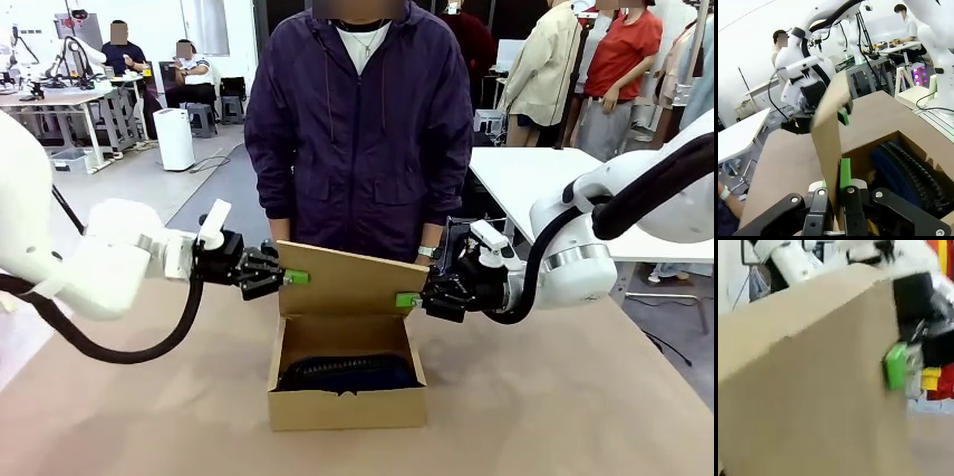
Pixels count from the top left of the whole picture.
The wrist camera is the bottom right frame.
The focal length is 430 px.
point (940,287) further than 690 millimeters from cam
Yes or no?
no
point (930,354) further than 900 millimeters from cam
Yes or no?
no
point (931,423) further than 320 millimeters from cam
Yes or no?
yes
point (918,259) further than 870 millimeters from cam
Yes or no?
no
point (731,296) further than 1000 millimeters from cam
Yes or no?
yes
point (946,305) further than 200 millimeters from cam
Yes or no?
yes
